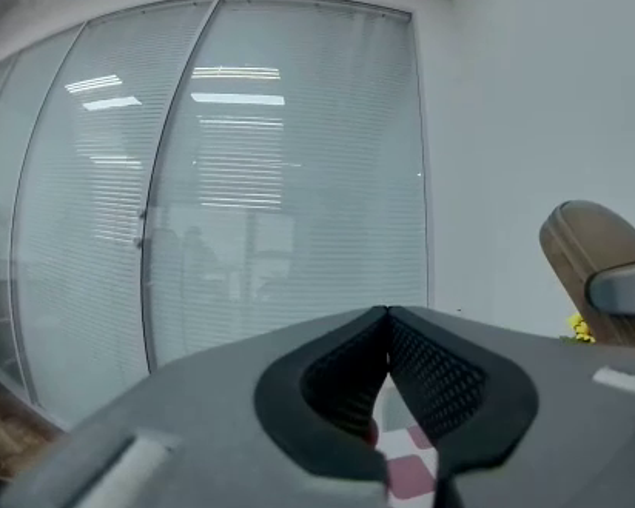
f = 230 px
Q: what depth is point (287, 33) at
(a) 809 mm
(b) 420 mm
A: a
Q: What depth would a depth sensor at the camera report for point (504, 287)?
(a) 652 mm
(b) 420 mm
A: a
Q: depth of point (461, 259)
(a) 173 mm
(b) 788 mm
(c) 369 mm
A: b
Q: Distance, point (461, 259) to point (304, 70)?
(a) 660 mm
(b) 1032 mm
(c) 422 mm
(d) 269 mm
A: b
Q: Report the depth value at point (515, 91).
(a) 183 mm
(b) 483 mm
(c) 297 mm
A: b
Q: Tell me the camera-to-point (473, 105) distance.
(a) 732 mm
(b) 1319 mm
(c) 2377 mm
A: a
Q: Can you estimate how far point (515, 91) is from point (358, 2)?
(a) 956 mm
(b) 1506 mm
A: a
